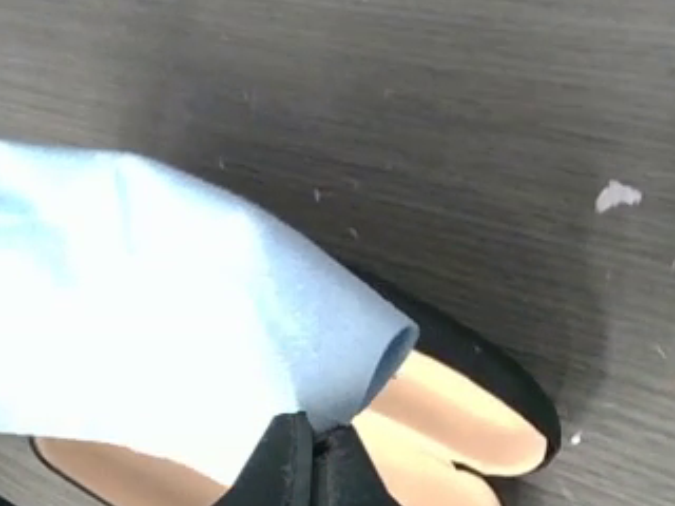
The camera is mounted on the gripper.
What is the depth value of the spot at (x=625, y=386)? Around 8.6 inches.
How far into the scene is the spot at (x=608, y=222), counting from the camera? Around 8.3 inches.
what is distance of the spot at (x=610, y=325) to the camera Around 8.5 inches.
Tell me the distance between the spot at (x=359, y=123) and the spot at (x=602, y=85). Around 2.5 inches.
Of the spot at (x=142, y=140) and the spot at (x=602, y=85), is the latter farther from the camera? (Y/N) N.
Quick one: depth of the spot at (x=667, y=243)? Around 8.1 inches.
Compute the depth of the spot at (x=359, y=123) in camera coordinates. Around 9.5 inches.
